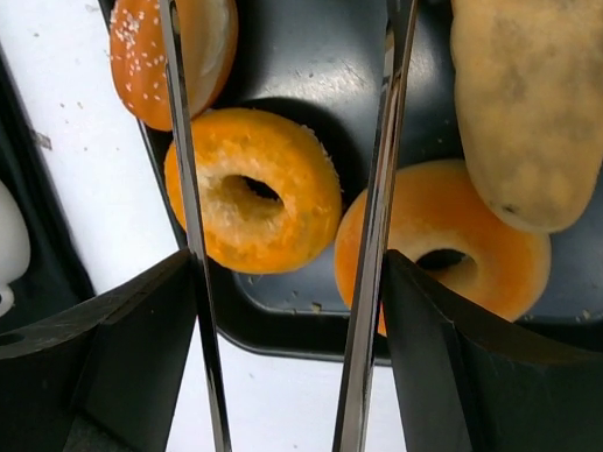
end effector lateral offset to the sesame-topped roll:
Left by 66mm.
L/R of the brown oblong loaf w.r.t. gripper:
Right.
